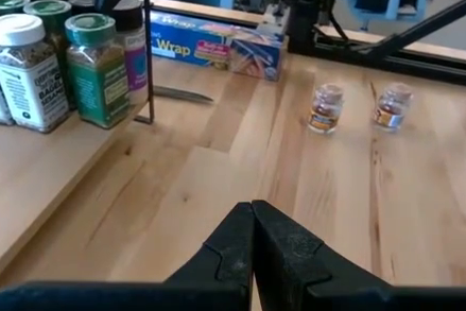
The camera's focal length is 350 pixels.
Question: For someone standing across from the camera and looking straight back at it, is the green-labelled jar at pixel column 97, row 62 to the left or right of the white lid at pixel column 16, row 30?
A) right
B) left
Answer: B

Question: Taking x to grow rightward, would the offset dx = x_object - x_centre for the green-labelled jar be negative or positive?
A) positive
B) negative
Answer: B

Question: To get the white lid out of the picture by the longest sideways route, do I slide it left or right?
A) right
B) left
Answer: A

